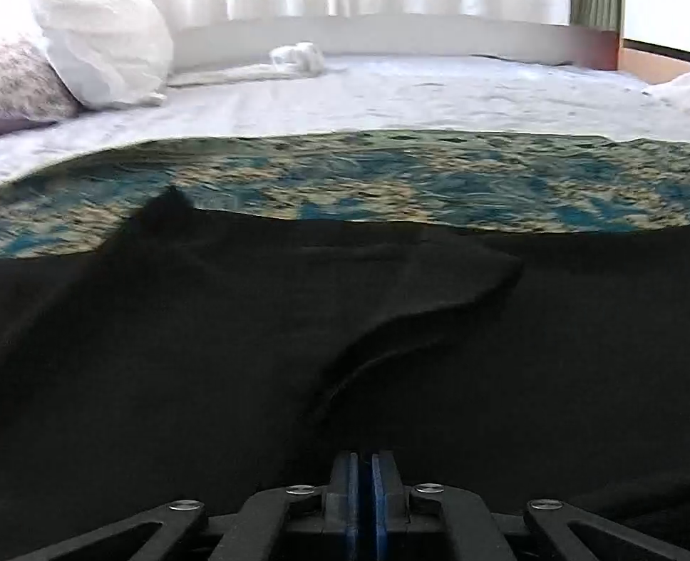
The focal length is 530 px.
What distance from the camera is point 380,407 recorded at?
0.182 metres

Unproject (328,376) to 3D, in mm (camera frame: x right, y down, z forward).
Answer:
(-6, 36, 198)

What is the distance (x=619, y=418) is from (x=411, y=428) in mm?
81

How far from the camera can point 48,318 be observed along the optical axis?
0.215 metres

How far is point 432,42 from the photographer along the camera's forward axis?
1.566m

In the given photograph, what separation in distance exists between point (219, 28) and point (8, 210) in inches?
48.95

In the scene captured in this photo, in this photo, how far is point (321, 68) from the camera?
120.4 cm

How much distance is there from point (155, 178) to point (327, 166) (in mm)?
156

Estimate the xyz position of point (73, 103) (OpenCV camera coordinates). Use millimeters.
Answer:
(-539, -365, 927)

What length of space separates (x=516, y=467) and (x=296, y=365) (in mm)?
93

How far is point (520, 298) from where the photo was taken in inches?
9.72

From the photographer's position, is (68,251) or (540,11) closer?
(68,251)

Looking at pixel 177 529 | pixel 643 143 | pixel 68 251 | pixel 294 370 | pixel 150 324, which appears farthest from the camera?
pixel 643 143

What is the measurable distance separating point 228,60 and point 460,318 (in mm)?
1493

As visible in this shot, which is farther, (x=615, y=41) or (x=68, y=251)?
(x=615, y=41)

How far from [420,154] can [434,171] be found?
0.180 ft

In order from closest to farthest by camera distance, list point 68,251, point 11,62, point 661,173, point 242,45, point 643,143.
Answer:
point 68,251 < point 661,173 < point 643,143 < point 11,62 < point 242,45

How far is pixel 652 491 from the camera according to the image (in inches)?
5.35

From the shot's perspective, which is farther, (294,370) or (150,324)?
(150,324)

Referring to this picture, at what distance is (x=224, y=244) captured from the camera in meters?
0.300

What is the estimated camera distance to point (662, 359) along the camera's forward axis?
205 mm

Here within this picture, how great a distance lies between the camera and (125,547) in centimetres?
7.7

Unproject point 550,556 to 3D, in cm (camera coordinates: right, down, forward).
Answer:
(3.4, 4.5, 7.4)
